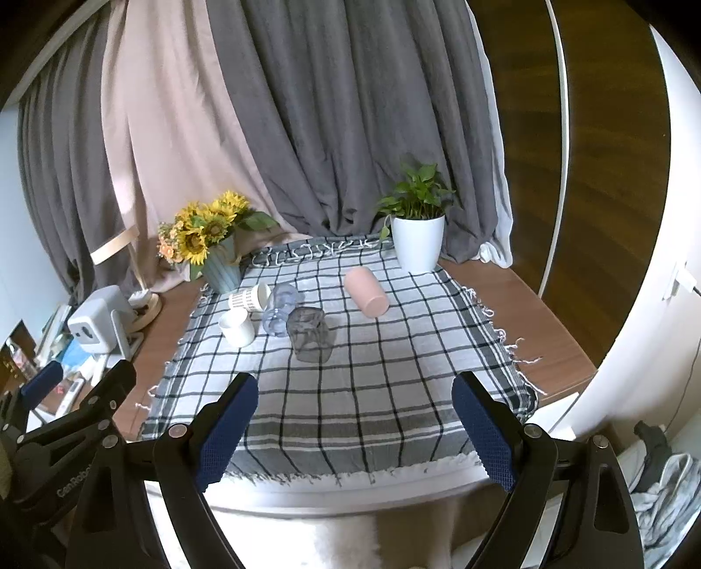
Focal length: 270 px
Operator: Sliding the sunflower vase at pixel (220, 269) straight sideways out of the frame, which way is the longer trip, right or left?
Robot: Right
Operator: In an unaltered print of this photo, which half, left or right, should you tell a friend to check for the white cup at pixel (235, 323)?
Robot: Left
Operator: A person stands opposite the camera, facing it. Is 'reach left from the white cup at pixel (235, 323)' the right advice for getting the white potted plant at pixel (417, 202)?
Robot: Yes
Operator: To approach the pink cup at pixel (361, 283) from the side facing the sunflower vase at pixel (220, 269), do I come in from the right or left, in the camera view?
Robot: Left
